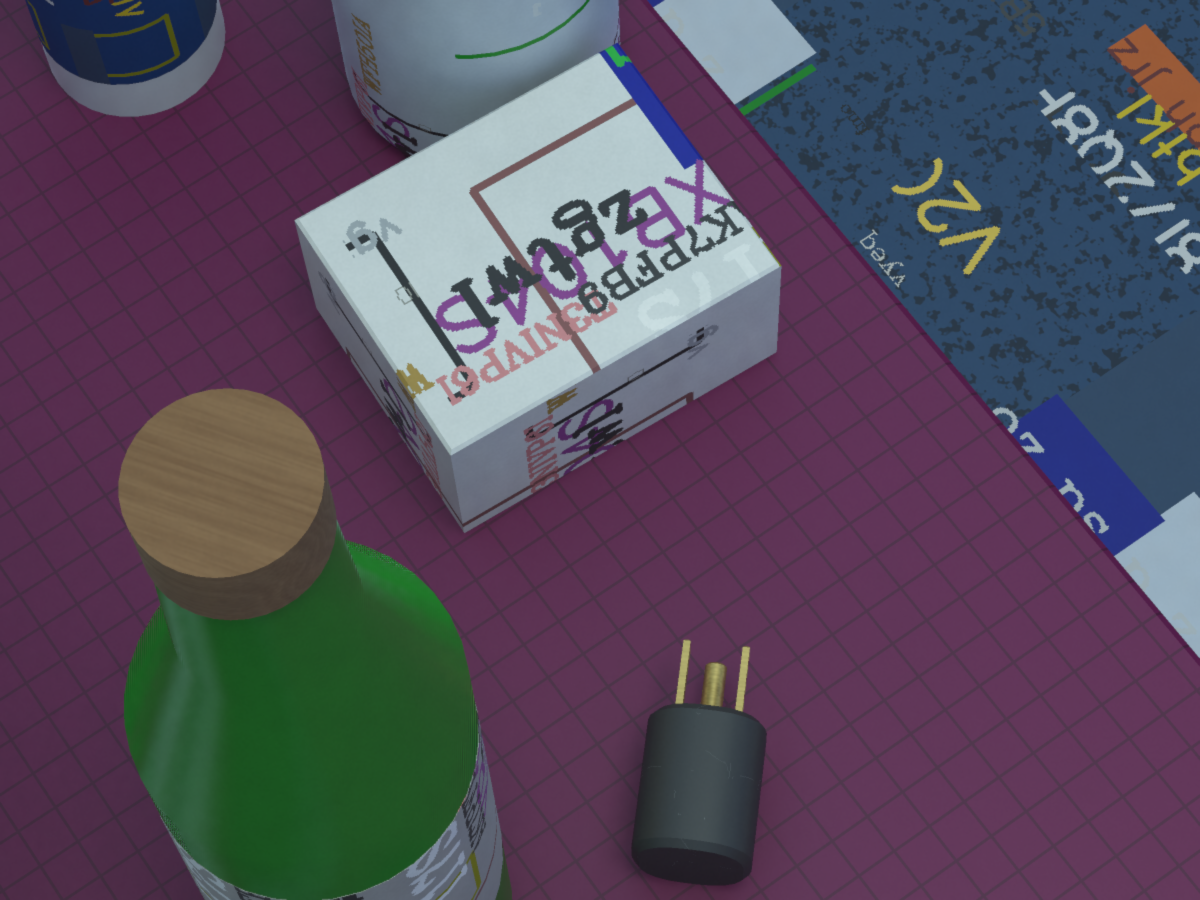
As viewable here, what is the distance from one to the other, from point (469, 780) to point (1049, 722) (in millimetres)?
173

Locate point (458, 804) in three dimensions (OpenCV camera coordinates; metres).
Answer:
(-0.025, 0.063, 0.545)

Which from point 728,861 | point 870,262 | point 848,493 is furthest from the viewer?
point 870,262

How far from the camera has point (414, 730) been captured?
514 mm

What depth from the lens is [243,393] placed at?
1.487ft

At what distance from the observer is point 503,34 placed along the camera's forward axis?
67.3cm

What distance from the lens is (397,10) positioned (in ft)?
2.189

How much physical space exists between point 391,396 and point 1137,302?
0.804m

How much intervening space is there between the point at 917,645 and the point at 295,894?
7.52 inches

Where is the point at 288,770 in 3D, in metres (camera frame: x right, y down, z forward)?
(-0.051, 0.052, 0.502)

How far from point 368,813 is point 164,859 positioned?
0.528 ft

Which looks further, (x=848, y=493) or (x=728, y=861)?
(x=848, y=493)

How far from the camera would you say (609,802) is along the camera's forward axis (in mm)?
667

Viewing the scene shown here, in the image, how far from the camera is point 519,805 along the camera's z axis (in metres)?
0.667

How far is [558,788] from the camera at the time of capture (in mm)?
669

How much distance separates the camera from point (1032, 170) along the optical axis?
146.0 centimetres

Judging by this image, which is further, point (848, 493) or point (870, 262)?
point (870, 262)
